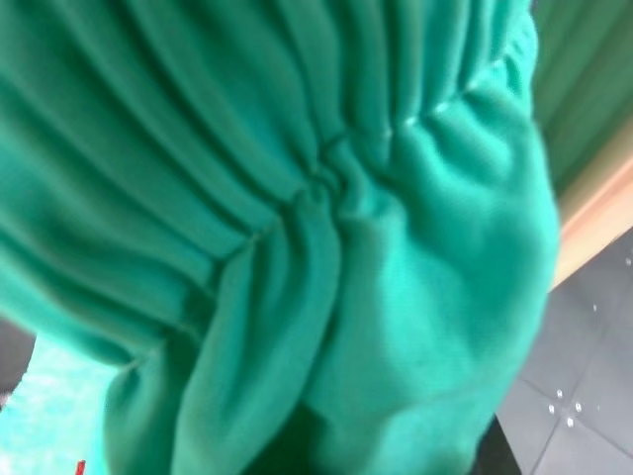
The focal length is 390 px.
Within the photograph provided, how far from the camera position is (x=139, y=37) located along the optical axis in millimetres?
89

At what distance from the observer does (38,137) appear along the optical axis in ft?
0.304

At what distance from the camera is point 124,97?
91mm

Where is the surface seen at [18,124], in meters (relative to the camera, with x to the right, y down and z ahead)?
(-0.070, -0.027, 0.091)

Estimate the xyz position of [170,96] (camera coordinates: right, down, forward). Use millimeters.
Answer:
(-33, -32, 89)

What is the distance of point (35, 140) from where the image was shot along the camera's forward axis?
0.092m

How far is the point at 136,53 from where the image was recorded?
9.0cm

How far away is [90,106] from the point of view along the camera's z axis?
0.300 feet

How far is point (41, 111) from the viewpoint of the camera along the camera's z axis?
3.61 inches

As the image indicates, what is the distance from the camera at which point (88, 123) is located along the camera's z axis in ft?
0.303

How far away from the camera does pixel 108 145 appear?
0.092 meters
